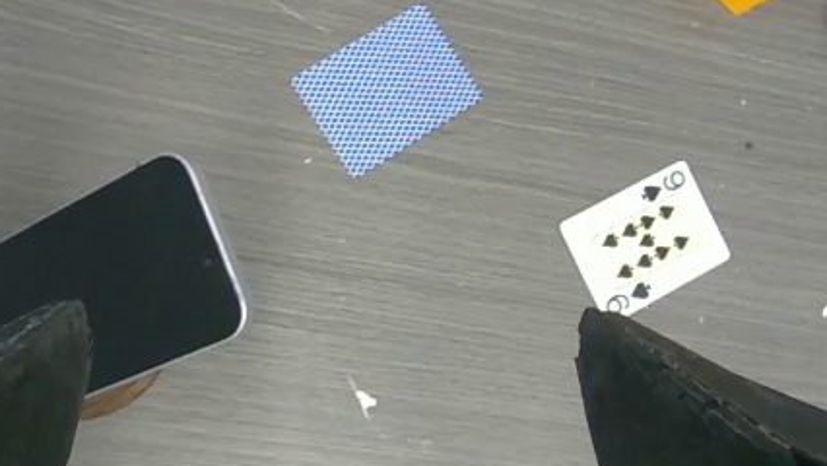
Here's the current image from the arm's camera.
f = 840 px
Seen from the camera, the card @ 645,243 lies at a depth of 47 cm.
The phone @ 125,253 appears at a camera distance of 31 cm.
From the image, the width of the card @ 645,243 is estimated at 6 cm.
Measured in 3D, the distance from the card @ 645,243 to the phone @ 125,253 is 30 cm.
